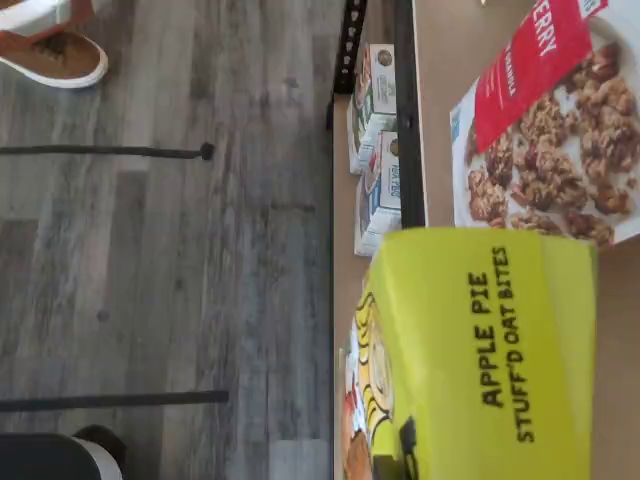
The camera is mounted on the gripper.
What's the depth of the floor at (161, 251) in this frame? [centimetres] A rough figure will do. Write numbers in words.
one hundred ten centimetres
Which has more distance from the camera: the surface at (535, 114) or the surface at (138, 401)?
the surface at (138, 401)
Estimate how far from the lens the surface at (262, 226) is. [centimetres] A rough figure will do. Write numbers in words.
one hundred thirteen centimetres
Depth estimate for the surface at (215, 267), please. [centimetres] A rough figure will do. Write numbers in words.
one hundred nine centimetres
